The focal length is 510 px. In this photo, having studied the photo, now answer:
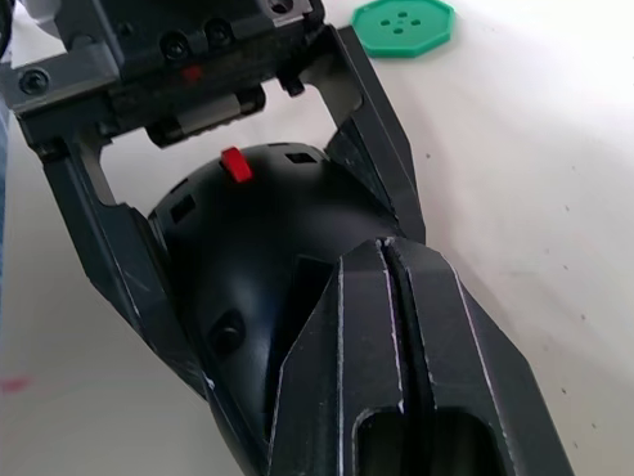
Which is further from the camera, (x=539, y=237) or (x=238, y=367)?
(x=539, y=237)

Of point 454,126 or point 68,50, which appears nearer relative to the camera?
point 68,50

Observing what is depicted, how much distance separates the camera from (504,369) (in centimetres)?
6.2

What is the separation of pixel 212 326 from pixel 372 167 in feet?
0.19

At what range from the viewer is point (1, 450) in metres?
0.13

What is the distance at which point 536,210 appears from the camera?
0.15m

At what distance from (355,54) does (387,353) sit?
99 millimetres

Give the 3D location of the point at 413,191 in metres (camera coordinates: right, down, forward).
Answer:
(0.026, -0.013, 0.134)

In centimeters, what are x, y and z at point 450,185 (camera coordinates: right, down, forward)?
(4.2, -1.6, 15.7)

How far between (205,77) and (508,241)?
0.09 metres

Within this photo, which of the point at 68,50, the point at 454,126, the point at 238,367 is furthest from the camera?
the point at 454,126

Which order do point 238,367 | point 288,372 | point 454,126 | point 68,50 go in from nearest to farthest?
1. point 288,372
2. point 238,367
3. point 68,50
4. point 454,126

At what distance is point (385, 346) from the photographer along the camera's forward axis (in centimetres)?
6.3

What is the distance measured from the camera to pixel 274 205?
128 millimetres

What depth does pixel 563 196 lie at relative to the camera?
148mm

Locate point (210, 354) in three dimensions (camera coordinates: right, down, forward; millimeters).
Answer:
(-24, 26, 114)

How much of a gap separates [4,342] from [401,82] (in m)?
0.16

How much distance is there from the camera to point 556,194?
149mm

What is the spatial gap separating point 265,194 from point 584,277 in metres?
0.09

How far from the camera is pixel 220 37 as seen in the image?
118mm

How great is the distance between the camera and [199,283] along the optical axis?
12.2cm

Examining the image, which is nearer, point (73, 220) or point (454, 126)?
point (73, 220)

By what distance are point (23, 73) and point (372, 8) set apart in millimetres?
165
